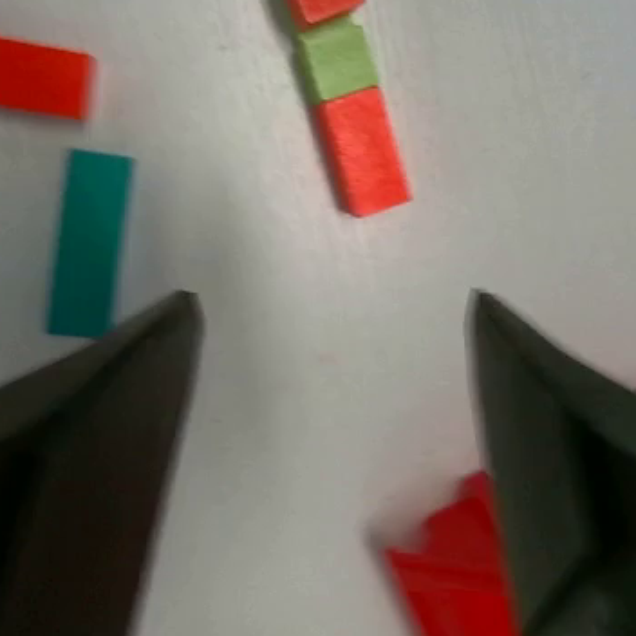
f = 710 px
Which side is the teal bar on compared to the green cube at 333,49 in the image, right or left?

Left

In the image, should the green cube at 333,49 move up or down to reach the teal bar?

Down

